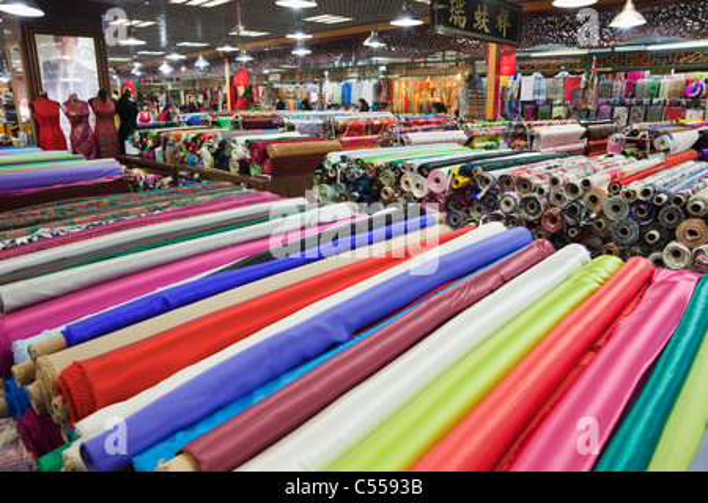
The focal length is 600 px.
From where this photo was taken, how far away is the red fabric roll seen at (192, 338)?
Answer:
~1290 mm
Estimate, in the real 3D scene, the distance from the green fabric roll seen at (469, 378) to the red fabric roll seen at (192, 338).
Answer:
~590 mm
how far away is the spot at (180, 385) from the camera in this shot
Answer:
~1158 mm
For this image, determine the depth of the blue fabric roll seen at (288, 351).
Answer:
~1284 mm
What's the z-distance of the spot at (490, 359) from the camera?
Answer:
~1253 mm
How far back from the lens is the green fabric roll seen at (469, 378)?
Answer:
~1194 mm
